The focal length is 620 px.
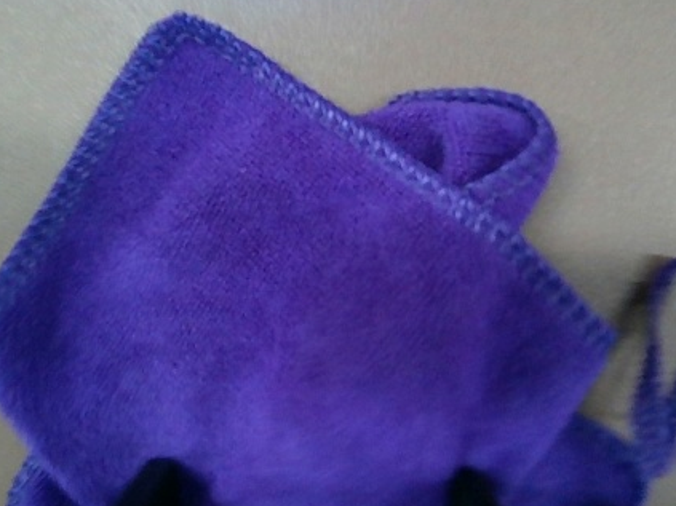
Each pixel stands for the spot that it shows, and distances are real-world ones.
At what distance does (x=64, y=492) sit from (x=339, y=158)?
0.098 m

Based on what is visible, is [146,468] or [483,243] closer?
[483,243]

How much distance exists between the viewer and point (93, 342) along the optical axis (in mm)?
137

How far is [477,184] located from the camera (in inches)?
4.79

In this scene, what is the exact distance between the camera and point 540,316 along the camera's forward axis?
12.1 cm

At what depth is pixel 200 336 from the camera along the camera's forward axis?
13.3 cm

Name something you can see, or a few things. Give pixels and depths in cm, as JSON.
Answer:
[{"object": "cloth", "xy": [306, 308], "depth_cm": 12.8}]

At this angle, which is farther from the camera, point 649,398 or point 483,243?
point 649,398

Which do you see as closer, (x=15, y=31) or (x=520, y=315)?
(x=520, y=315)

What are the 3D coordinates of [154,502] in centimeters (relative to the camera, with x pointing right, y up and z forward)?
(-4.0, -5.4, 13.3)

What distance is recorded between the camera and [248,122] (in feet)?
0.425

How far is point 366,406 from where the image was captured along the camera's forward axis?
0.410 feet

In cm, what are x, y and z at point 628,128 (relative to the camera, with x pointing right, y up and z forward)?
(6.5, 2.8, 13.5)

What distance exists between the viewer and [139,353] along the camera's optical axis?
136mm

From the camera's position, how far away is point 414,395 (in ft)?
0.408

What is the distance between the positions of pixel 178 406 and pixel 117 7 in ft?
0.299

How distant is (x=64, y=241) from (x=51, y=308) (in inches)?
0.59

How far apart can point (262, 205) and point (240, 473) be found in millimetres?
57
